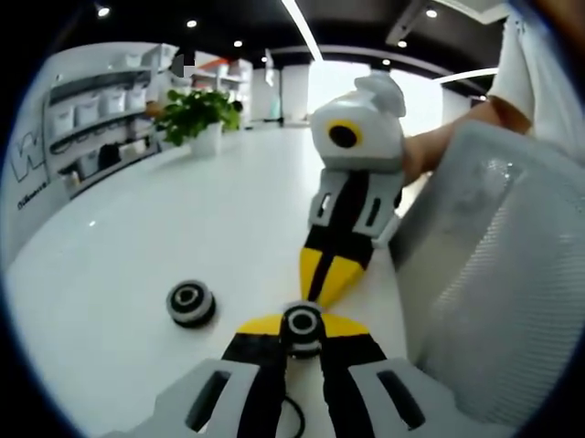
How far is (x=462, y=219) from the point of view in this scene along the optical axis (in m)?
0.144

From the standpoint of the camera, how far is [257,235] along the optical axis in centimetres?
23.5

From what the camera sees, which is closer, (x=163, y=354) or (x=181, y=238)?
(x=163, y=354)

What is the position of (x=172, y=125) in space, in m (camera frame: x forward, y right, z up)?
(0.558, -0.482, 0.380)

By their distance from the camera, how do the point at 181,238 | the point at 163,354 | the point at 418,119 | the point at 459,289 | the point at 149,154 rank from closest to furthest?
the point at 163,354
the point at 459,289
the point at 181,238
the point at 149,154
the point at 418,119

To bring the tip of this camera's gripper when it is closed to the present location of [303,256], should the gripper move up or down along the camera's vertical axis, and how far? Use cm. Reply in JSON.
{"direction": "up", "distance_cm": 3.2}

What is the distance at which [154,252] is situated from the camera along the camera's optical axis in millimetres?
198

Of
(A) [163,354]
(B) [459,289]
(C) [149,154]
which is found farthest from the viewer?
(C) [149,154]

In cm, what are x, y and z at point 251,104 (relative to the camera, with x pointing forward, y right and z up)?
(427.5, -121.6, 314.0)

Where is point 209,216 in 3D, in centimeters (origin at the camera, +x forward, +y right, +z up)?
(27.4, -13.4, 1.2)

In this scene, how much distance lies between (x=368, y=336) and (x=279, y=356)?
0.044 m

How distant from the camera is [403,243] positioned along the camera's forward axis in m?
0.219

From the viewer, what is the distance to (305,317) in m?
0.117

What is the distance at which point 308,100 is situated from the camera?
4.235 meters

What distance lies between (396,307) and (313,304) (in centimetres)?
7.8

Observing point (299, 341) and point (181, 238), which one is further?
point (181, 238)

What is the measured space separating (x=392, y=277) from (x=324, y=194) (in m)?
0.109

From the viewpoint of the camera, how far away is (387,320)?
136 mm

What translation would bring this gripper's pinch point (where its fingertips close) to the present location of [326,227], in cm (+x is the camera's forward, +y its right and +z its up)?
(4.5, 2.0, 5.6)

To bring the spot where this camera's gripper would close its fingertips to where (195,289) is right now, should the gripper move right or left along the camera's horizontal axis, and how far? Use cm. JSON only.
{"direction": "left", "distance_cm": 8.6}

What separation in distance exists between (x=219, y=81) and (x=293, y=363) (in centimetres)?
384.1

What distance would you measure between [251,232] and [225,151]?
2.061ft

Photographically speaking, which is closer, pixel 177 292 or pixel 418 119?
pixel 177 292

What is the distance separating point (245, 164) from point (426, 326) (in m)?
0.552

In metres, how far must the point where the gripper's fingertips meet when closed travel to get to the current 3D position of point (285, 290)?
0.052

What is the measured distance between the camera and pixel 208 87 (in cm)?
255.9

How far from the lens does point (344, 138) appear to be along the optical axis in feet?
0.437
